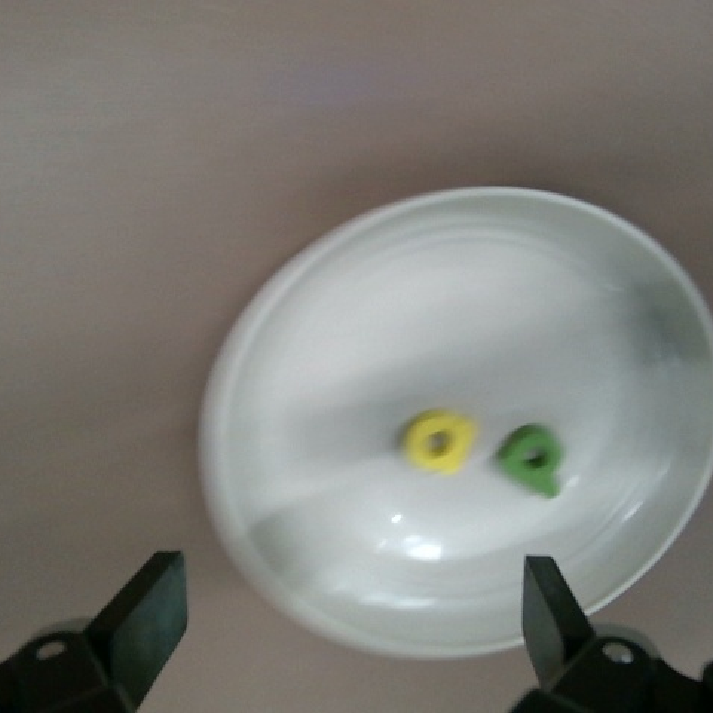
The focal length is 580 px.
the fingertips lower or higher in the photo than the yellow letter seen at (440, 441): Lower.
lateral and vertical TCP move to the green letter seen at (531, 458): Right: 2.7 inches, up: 0.3 inches.
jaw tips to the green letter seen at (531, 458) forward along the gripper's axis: 3.3 inches.
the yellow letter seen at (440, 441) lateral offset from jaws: Right: 1.2 inches.
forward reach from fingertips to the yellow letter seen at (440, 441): 3.0 inches.
